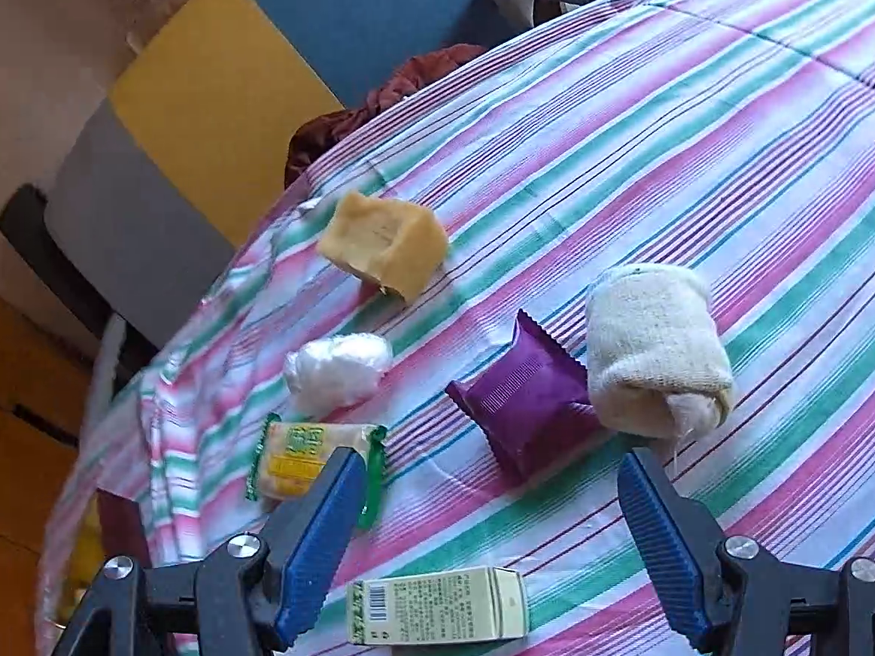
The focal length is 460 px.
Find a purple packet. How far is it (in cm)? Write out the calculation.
Position in the image: (530, 398)
Endpoints: (480, 428), (579, 361)
Size in pixels = √((579 − 480)² + (428 − 361)²) = 120 px
Real size ≈ 5.1 cm
Depth = focal length × real size / size in pixels = 460 × 5.1 / 120 = 19.6 cm
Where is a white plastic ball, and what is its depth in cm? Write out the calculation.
Position in the image: (338, 368)
Endpoints: (328, 338), (353, 404)
Size in pixels = √((353 − 328)² + (404 − 338)²) = 71 px
Real size ≈ 4.2 cm
Depth = focal length × real size / size in pixels = 460 × 4.2 / 71 = 27.2 cm
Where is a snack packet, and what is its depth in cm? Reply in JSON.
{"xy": [306, 457], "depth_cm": 24.7}
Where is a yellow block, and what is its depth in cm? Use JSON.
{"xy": [384, 242], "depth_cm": 28.6}
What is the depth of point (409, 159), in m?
0.400
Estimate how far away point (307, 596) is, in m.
0.070
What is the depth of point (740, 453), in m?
0.161
